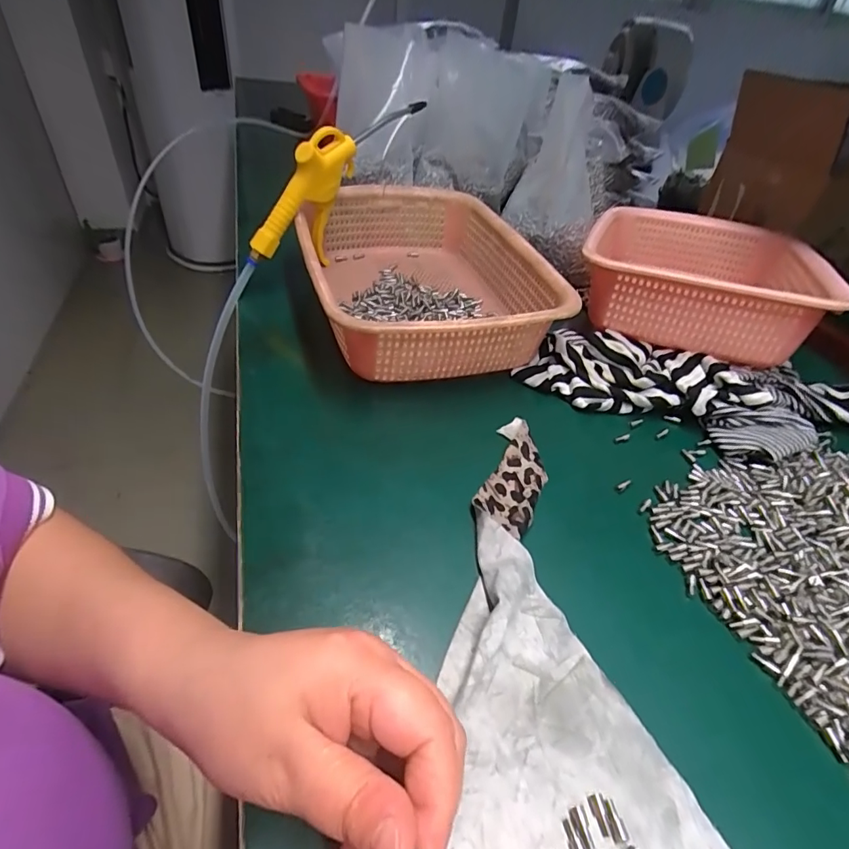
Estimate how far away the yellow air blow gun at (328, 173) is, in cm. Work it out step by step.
Opposite edges: (424, 100), (321, 263)
True size ≈ 19.0 cm
Apparent size = √((424 - 321)² + (263 - 100)²) = 193 px
Focal length ≈ 480 px
Distance from the camera = focal length · true size / apparent size = 480 · 19.0 / 193 = 47.3 cm
